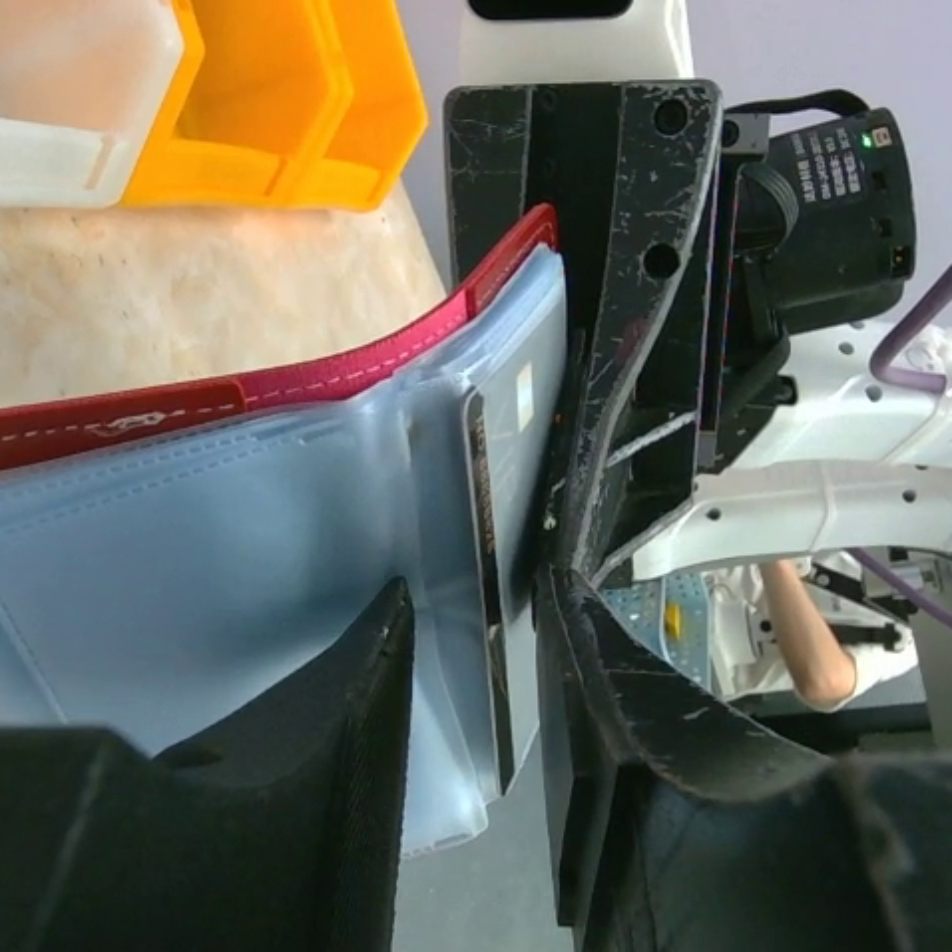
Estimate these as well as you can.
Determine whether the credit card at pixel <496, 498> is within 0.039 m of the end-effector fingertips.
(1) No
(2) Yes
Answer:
(2)
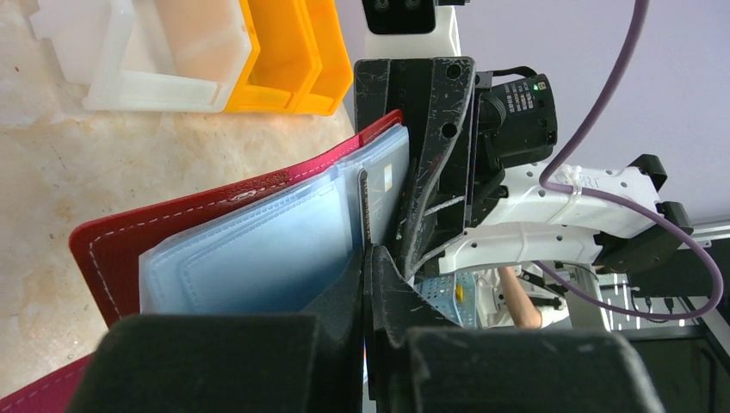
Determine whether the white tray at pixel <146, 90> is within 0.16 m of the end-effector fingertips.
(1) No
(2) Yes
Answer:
(1)
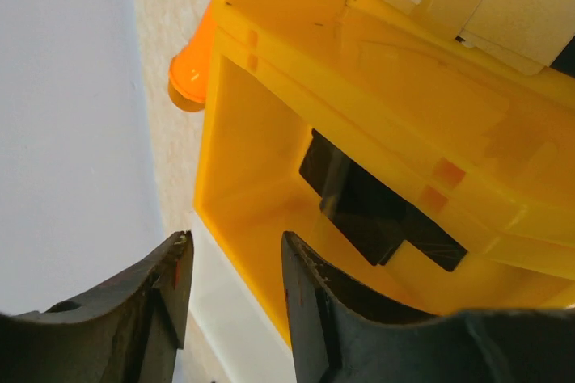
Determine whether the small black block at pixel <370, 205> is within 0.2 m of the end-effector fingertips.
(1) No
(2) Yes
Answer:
(2)
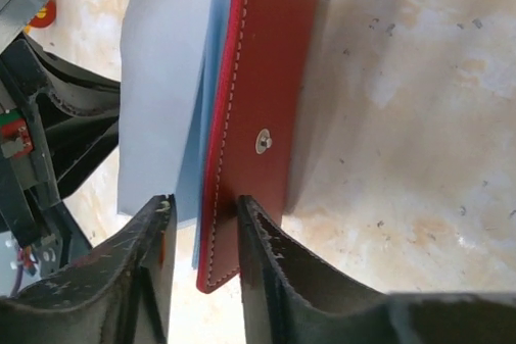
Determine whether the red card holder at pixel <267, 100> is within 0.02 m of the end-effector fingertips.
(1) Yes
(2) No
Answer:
(2)
